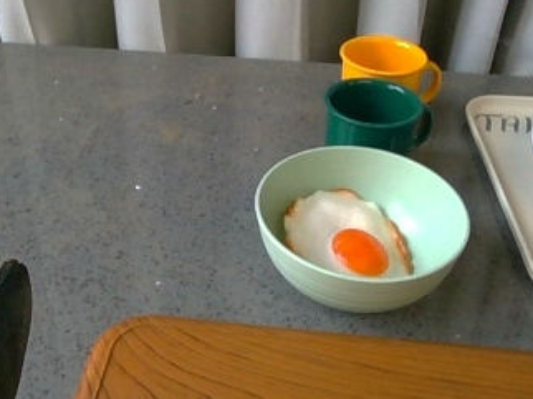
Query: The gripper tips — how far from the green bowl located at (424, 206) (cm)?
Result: 35.4 cm
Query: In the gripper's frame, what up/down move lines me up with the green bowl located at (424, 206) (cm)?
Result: 18.2 cm down
